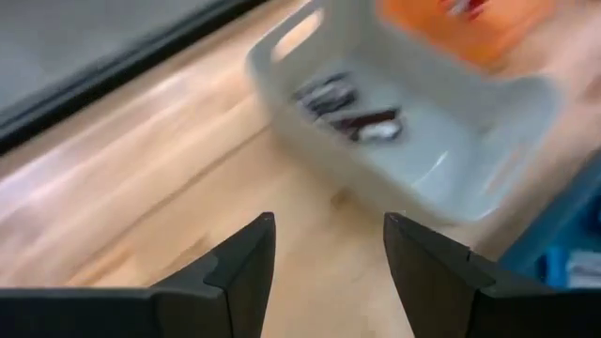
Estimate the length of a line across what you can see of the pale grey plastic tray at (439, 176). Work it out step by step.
Physical size ~ 19.8 cm
Opposite edges: (252, 50), (522, 171)
Size in the image = sqrt((522 - 252)**2 + (171 - 50)**2) = 296 px
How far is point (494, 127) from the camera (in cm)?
25.4
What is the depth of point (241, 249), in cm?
7.5
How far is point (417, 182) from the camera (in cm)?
26.1
